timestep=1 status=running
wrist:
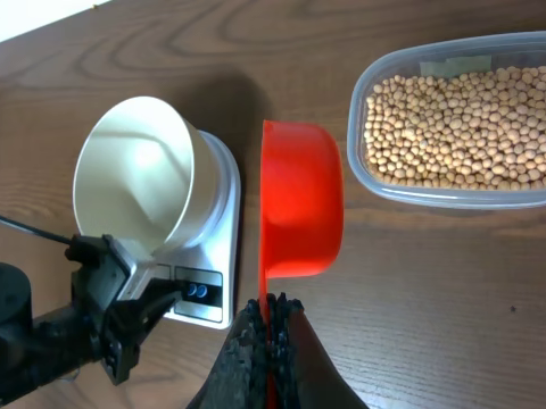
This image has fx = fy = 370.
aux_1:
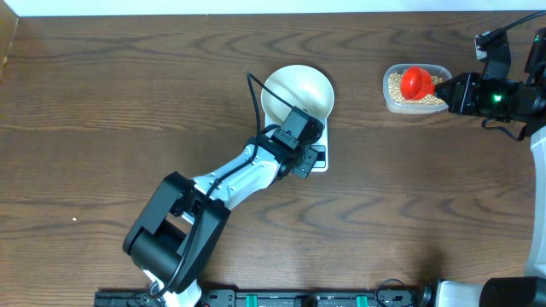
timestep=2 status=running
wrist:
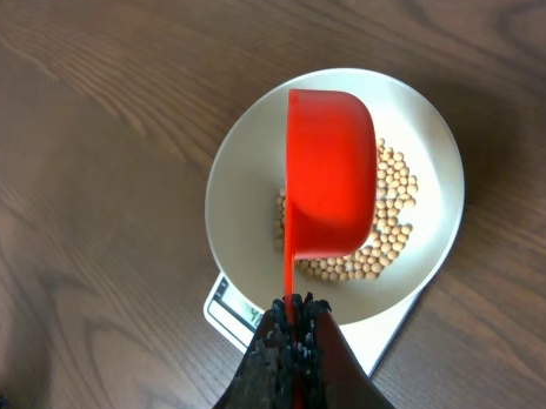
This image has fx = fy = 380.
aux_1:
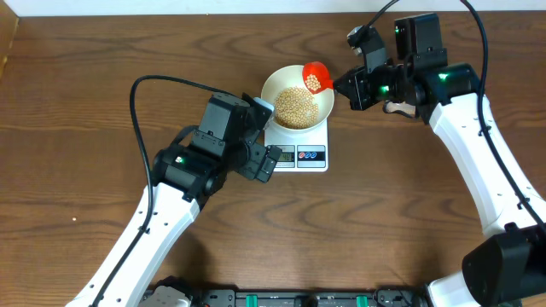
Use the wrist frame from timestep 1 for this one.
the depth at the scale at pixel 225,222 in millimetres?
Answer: I'd say 398 mm.
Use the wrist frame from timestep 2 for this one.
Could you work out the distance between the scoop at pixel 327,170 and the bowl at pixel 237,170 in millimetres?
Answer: I'd say 187 mm.
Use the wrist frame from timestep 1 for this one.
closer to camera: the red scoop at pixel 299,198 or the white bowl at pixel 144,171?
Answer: Going with the red scoop.
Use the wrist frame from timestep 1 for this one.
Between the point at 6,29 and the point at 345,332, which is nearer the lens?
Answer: the point at 345,332
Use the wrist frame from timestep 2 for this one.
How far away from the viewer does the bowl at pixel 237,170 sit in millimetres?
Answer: I'd say 289 mm.
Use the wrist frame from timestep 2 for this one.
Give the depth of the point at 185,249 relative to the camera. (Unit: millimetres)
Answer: It's roughly 399 mm from the lens.
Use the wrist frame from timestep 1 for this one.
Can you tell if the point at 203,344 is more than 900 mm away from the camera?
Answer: No.
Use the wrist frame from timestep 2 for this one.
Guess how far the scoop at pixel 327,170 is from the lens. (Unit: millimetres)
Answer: Looks like 108 mm.
